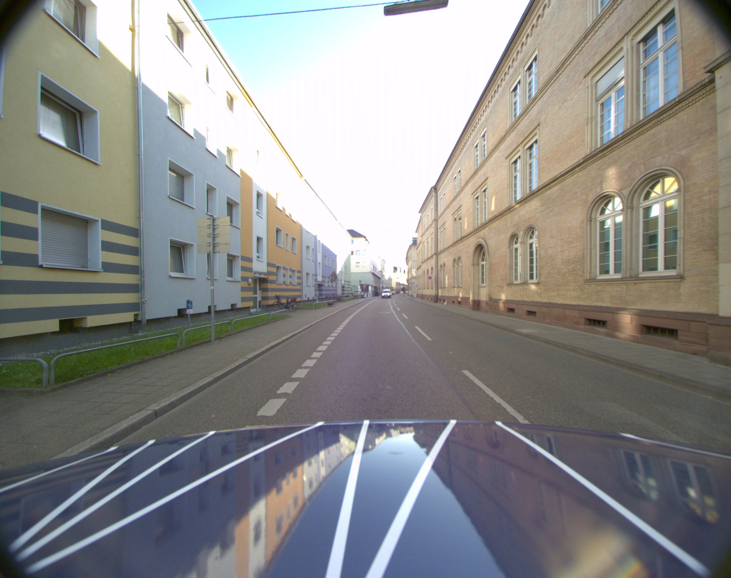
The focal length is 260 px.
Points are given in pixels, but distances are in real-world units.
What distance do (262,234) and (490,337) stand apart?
14090 mm

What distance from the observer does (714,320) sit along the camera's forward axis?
212 inches

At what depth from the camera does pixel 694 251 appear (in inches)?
225

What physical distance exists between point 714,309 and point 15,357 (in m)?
14.5

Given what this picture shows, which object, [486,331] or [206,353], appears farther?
[486,331]

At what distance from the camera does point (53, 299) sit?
570 centimetres

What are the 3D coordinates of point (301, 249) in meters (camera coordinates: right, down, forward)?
(-6.15, -3.96, 23.91)

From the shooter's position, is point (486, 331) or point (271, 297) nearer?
point (486, 331)

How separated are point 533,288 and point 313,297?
2092 centimetres

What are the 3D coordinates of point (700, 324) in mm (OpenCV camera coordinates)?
(7285, 722, 5613)

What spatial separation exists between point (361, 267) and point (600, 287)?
5911cm

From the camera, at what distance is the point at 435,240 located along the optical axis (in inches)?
1226

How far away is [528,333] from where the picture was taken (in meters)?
9.70

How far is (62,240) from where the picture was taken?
6125 mm

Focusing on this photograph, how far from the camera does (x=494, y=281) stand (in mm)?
15832

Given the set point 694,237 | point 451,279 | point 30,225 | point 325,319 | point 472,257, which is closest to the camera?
point 30,225

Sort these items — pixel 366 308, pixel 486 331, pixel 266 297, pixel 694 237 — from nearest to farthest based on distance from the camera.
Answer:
pixel 694 237
pixel 486 331
pixel 266 297
pixel 366 308

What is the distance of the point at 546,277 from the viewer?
35.8 feet

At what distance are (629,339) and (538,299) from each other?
4375 mm

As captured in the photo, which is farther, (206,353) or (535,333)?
(535,333)

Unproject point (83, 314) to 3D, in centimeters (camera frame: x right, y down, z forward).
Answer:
(-696, 55, 630)

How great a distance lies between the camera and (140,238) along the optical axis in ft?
25.6

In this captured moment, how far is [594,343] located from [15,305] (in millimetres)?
14170
